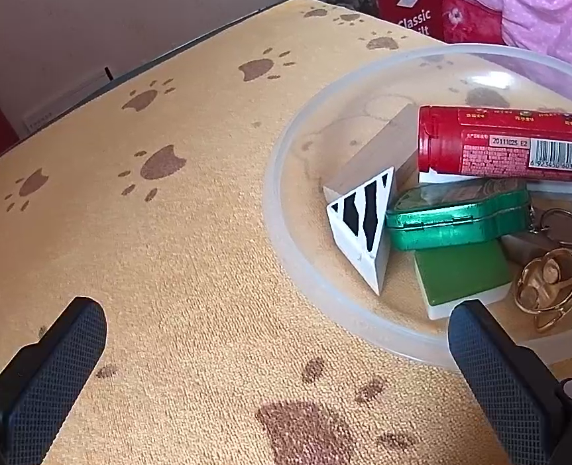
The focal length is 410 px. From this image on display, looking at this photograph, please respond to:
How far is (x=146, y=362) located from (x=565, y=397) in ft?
0.618

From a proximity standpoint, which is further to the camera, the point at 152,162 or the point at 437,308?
the point at 152,162

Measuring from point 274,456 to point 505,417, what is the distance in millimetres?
108

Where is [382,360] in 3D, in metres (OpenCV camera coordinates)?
(0.042, 0.056, 0.169)

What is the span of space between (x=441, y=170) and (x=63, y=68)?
1532 millimetres

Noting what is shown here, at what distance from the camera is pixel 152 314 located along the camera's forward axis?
0.218 m

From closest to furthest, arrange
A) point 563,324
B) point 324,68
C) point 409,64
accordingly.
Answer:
point 563,324 < point 409,64 < point 324,68

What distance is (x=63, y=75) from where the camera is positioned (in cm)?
129.5

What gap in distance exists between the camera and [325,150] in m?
0.268

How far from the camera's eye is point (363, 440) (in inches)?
5.85

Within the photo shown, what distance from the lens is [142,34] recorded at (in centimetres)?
133.0

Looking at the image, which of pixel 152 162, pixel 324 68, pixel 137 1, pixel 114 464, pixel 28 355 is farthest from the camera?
pixel 137 1

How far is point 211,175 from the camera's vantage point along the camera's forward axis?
0.931 feet

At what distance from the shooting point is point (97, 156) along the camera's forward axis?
349 millimetres

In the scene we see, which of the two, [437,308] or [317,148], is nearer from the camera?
[437,308]

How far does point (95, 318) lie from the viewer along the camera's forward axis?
0.332 ft

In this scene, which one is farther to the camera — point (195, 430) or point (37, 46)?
point (37, 46)

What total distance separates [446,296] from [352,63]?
251mm

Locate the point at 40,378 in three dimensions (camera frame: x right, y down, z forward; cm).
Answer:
(-5.2, 3.3, 7.3)

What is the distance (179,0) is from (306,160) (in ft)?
4.509

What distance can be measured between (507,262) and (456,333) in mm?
79

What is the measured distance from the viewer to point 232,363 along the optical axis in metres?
0.188

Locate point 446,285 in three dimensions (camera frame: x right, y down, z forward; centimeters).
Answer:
(6.7, 2.4, 16.2)
